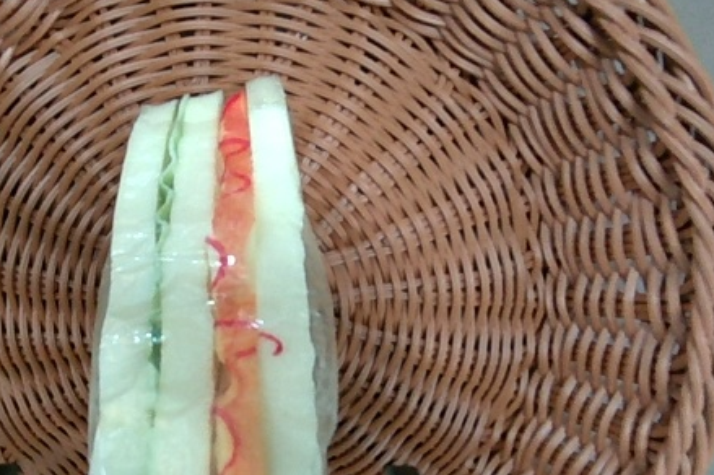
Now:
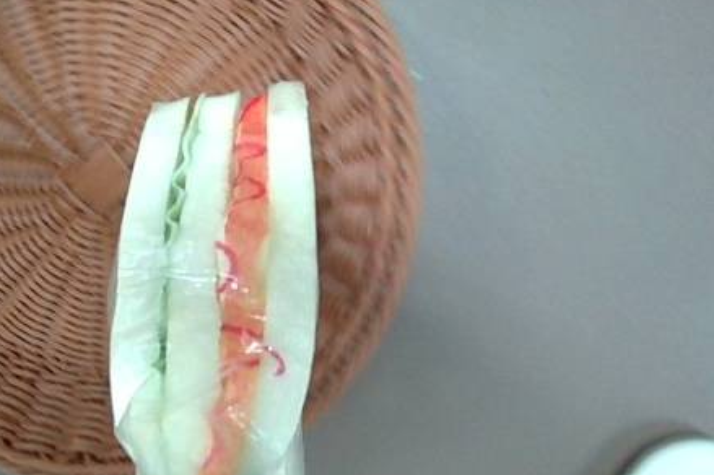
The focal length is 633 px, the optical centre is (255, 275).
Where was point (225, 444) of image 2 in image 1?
moved
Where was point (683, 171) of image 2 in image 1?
out of view
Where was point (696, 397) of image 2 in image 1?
out of view
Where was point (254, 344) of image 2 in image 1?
moved
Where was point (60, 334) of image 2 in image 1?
out of view
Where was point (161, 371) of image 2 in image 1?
moved
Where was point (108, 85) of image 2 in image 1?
hidden
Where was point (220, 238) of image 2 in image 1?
moved
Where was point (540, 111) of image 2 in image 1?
out of view
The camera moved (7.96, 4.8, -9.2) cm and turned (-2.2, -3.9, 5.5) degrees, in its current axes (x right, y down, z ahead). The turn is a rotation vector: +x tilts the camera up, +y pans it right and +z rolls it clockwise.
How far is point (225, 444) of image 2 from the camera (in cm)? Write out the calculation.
In image 1: it moved, so can't triangulate
Depth by eye: about 13.6 cm
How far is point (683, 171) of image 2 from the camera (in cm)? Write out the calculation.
In image 1: out of view, so can't triangulate
Depth by eye: about 30.1 cm
